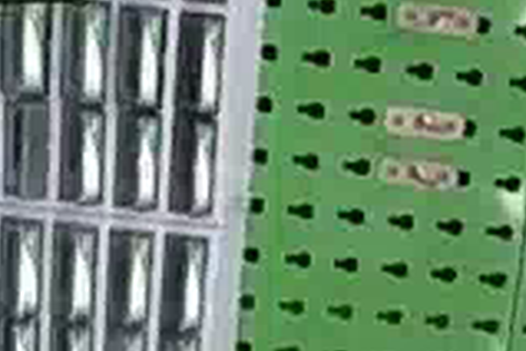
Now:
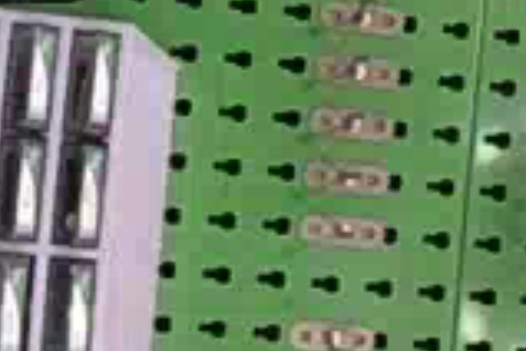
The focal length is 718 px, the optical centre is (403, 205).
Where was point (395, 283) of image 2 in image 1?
[485, 72]
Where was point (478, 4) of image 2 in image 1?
out of view
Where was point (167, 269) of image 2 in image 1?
[268, 51]
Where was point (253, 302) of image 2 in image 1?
[349, 86]
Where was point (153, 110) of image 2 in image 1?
out of view
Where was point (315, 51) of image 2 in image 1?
out of view
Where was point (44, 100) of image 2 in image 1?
out of view
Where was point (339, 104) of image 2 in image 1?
out of view
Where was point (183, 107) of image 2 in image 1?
out of view
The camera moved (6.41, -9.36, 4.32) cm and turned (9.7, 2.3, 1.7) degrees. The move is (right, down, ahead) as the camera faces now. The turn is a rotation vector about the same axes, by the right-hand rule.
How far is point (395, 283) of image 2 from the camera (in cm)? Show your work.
Match in image 1: (485, 72)
Lens distortion: small
Corrected for the turn = (485, 72) rotated by (-9.7, -2.3, -1.7) degrees = (453, 193)
Shift in y = 193 - 283 = -90 px
Pixels from centre = 193 - 205 = -12 px
Depth = (focal length * move down - pixels from centre * move ahead) / shift = (718 * (-9.36) - (-12) * 4.32) / (-90) = (-6720.48 - (-51.84)) / (-90) = -6668.64 / (-90) = 74.1 cm
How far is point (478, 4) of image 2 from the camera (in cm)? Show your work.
Match in image 1: out of view, so can't triangulate
Estimated depth: about 75.9 cm
